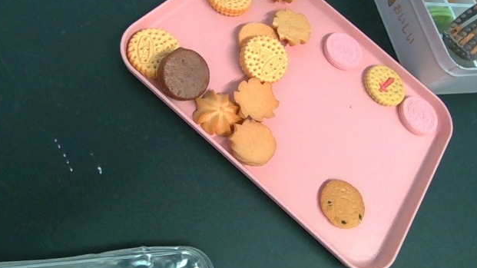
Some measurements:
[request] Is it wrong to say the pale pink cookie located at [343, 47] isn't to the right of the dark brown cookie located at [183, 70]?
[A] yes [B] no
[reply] [A]
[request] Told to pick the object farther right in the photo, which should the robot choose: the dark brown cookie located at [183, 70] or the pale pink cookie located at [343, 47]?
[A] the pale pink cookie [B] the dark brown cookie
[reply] [A]
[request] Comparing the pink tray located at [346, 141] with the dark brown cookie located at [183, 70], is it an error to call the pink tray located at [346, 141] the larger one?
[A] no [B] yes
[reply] [A]
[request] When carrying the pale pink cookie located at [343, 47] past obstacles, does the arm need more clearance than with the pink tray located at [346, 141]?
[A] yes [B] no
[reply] [B]
